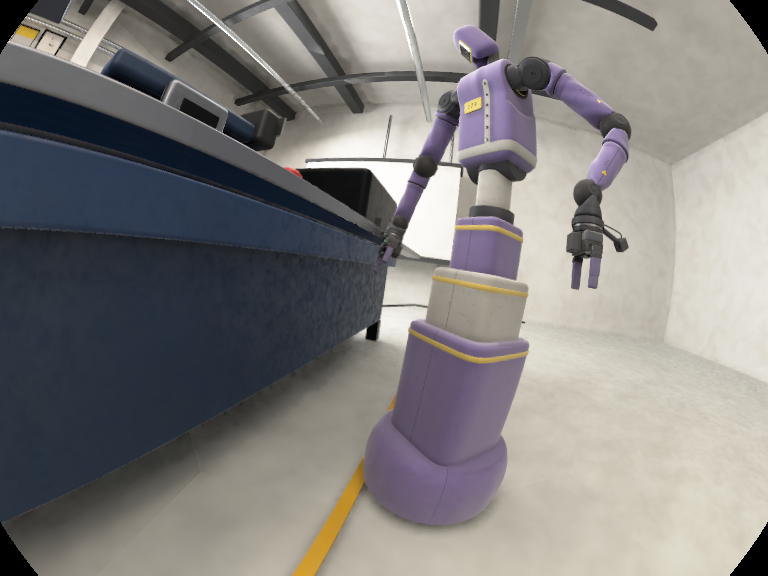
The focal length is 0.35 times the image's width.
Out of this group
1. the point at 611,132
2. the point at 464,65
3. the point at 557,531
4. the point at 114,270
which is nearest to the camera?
the point at 114,270

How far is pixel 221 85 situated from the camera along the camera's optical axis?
3.84 metres

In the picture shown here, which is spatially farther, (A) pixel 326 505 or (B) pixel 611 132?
(A) pixel 326 505

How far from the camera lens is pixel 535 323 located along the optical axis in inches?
180.48

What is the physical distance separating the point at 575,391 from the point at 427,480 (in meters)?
1.59

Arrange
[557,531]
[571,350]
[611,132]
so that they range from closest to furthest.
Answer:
[611,132]
[557,531]
[571,350]

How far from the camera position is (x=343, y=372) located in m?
1.53

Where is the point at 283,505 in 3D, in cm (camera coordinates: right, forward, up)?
(-26.6, 52.1, -57.6)

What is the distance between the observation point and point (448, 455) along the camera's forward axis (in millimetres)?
539

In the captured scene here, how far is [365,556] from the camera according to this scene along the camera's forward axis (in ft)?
1.32

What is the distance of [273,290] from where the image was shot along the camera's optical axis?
809mm

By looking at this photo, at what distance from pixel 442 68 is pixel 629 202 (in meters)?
4.68

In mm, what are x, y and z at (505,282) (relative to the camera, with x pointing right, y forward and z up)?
(268, 557, 12)

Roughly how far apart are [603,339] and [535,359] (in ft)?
9.24

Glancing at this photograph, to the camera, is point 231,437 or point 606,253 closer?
point 231,437

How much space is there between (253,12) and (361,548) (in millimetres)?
4817

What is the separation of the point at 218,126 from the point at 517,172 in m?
1.42

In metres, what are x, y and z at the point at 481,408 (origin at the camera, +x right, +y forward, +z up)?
(0.222, 0.548, -0.274)

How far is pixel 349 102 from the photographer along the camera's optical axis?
4.66 metres

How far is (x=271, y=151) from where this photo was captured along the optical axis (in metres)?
5.80

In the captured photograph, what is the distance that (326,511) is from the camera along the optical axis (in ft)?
1.75

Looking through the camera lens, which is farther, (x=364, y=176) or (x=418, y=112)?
(x=418, y=112)

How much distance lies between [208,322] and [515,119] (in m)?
0.89
